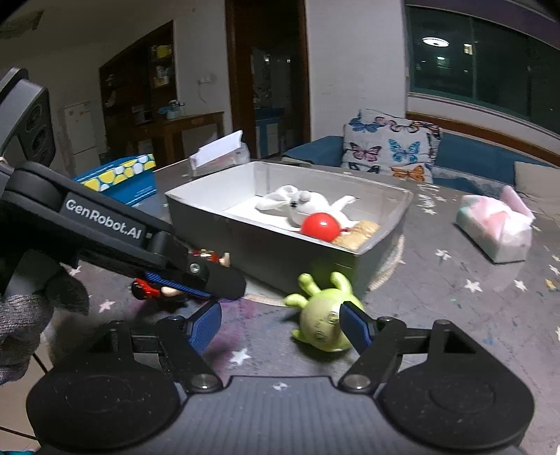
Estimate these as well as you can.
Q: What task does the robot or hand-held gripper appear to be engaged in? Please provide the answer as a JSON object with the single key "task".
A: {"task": "picking up items from the floor, possibly to place them in the bin"}
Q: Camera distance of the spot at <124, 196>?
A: 0.48 metres
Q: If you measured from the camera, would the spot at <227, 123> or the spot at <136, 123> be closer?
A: The spot at <227, 123>
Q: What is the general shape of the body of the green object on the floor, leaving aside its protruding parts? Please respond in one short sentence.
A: The body of the green object is rounded.
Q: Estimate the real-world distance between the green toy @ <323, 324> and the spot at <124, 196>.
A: 0.50 metres
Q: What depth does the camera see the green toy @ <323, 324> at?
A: 0.17 metres
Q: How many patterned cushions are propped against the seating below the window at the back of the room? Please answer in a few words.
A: Two cushions.
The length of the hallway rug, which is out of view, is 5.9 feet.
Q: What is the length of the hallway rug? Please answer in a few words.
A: 5.9 feet.
